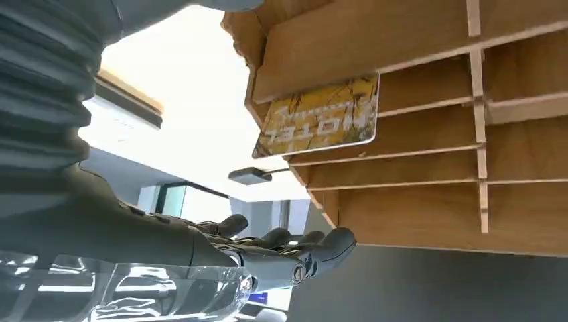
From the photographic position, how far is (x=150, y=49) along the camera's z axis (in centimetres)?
25.0

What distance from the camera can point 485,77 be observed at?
0.404 feet

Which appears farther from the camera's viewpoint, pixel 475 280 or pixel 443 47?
pixel 475 280

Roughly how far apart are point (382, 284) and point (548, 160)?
0.576 ft

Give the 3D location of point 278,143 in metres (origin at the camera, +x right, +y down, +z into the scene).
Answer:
(-0.002, -0.008, 0.125)

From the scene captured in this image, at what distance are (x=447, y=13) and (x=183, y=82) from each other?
9.63 inches

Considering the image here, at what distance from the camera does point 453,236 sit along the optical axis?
0.190m

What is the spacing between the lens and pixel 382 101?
14.0cm

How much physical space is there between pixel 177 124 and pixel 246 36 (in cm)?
25.1

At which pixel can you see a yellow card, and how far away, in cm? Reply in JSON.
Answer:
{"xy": [322, 124], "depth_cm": 11.9}

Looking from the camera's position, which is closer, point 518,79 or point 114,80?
point 518,79

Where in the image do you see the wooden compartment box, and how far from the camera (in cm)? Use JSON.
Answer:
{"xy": [408, 201], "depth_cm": 21.3}

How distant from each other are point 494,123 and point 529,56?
0.036 meters

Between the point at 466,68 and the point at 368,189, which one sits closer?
the point at 466,68

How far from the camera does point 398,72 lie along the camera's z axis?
0.143m

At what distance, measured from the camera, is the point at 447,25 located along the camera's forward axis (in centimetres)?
10.9

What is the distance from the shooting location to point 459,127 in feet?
0.468

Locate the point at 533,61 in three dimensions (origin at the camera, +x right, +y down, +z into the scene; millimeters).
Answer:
(101, -42, 117)

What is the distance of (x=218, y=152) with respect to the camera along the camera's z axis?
464mm
